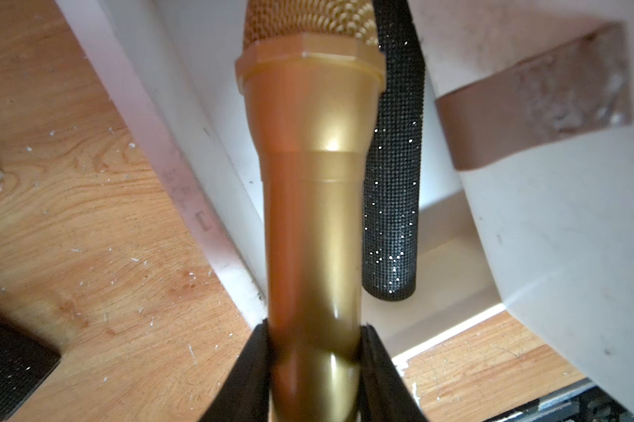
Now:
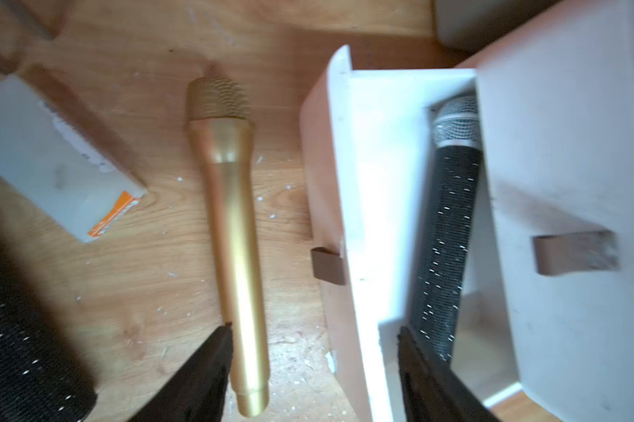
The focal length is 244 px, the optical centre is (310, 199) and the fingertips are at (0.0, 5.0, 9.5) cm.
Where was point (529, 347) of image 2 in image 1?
[503, 265]
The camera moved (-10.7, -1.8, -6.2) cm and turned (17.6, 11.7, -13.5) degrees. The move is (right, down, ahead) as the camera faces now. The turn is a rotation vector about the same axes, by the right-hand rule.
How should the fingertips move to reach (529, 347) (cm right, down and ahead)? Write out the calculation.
Same point in image 1: (503, 265)
Lens distortion: small
Corrected for the turn = (503, 265) rotated by (-17.6, -11.7, 13.5) degrees = (427, 382)
Shift in x = 427 - 529 = -102 px
Pixels from centre = 427 - 310 = 117 px
Depth = (focal length * move right - pixels from centre * move ahead) / shift = (244 * (-10.7) - 117 * (-6.2)) / (-102) = (-2610.8 - (-725.4)) / (-102) = -1885.4 / (-102) = 18.5 cm
Right of the camera: about 16.6 cm
Down from the camera: about 10.6 cm
From the fingertips = (right, down, depth) - fingertips = (16.6, 10.6, 18.5) - (0.0, 5.0, 9.5) = (16.6, 5.6, 9.0) cm
Would closing now pinch that exact spot? no
